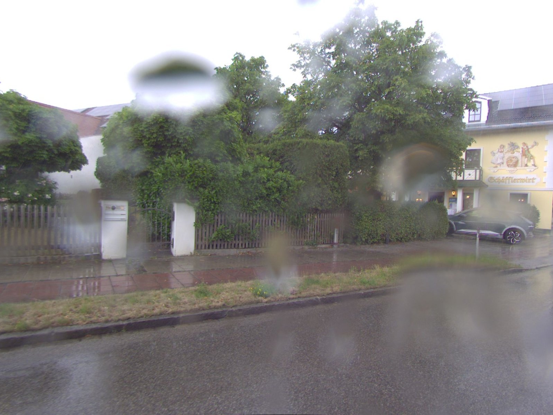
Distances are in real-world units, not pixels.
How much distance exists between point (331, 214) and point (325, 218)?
280 mm

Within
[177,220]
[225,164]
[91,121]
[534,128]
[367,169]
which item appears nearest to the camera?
[177,220]

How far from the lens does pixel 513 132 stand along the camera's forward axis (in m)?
22.3

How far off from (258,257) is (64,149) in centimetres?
720

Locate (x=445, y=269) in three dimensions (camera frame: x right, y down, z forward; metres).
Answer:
(4.02, 1.42, 8.00)

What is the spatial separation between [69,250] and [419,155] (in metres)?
11.2

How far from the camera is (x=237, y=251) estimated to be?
363 inches

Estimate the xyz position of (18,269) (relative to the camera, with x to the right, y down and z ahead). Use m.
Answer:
(-4.97, 1.16, 6.68)

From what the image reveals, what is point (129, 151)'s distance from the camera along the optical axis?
8.37m

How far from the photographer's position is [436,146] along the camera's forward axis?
12.8 metres

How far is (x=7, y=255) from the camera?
21.9ft

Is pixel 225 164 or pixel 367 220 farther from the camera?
pixel 367 220

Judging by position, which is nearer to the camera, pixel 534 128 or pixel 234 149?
pixel 234 149

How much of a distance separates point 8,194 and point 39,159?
59.2 inches

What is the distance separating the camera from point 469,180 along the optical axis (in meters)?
22.5

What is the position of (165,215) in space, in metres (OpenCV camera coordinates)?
(-2.75, 0.18, 8.50)

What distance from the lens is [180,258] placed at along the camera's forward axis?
839 centimetres

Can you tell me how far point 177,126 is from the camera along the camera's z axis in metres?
8.17

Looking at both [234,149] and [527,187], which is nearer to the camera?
[234,149]

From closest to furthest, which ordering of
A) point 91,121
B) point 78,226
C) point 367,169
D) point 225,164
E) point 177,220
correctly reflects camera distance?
point 78,226 → point 177,220 → point 225,164 → point 367,169 → point 91,121

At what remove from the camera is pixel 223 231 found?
9051 mm

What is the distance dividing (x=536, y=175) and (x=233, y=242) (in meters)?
21.9

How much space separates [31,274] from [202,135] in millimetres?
4555
